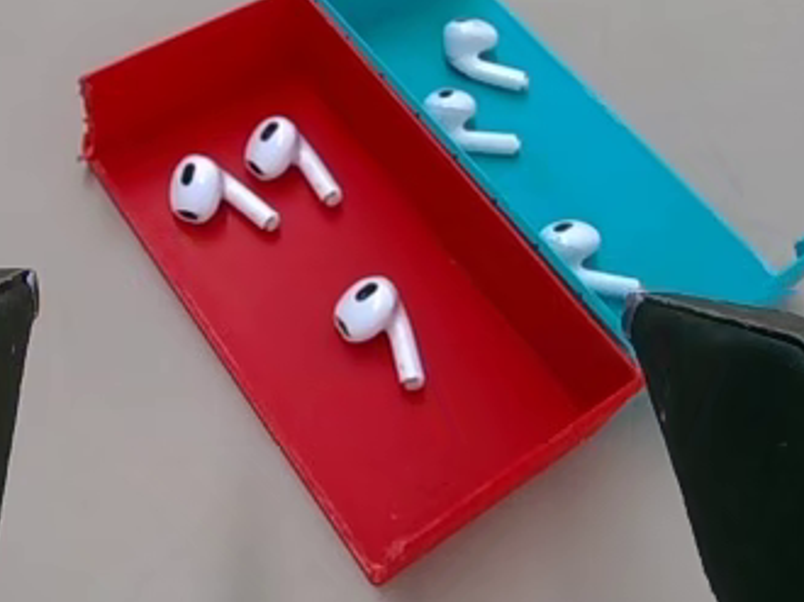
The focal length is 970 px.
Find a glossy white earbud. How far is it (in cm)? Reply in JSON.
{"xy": [466, 37], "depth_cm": 30.4}
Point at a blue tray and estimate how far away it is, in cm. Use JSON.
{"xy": [585, 166], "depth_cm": 29.0}
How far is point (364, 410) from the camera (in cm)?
24.3
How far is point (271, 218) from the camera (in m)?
0.27
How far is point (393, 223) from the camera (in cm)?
27.5
